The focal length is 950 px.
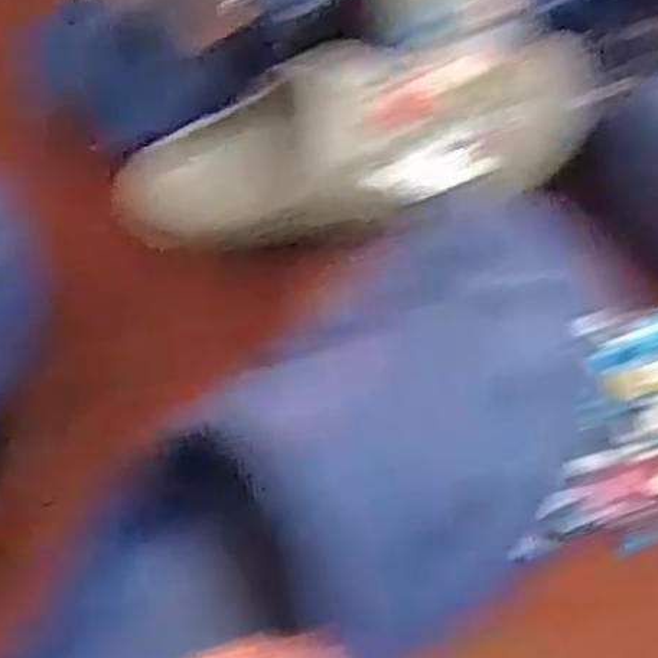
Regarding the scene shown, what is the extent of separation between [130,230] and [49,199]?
8.9 cm

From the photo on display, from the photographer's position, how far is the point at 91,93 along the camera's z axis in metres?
0.729

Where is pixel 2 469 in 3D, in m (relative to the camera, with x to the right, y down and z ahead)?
(-0.182, 0.078, 0.531)

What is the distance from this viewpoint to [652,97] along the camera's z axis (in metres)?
0.605

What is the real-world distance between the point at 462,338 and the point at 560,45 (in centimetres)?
36.3

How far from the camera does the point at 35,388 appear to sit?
56.4cm

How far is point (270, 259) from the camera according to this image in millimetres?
601

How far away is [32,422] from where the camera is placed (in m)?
0.550

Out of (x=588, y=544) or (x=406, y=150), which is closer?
(x=588, y=544)

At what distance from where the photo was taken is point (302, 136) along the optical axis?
1.956 feet

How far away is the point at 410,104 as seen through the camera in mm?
601

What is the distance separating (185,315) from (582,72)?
30.5 centimetres

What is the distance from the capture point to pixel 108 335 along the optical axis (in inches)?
23.01

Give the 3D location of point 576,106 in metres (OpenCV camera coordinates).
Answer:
(0.163, -0.147, 0.625)

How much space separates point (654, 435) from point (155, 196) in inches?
13.76

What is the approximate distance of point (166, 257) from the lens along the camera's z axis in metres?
0.618

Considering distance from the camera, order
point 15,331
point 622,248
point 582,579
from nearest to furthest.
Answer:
point 582,579 < point 15,331 < point 622,248

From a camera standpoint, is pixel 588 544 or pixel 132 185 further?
pixel 132 185

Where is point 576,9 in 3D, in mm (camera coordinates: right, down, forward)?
(185, -239, 711)

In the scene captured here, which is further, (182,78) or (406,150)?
(182,78)

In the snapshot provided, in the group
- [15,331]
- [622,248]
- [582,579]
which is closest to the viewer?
[582,579]

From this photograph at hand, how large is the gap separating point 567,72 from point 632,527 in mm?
302

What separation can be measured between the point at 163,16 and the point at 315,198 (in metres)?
0.195
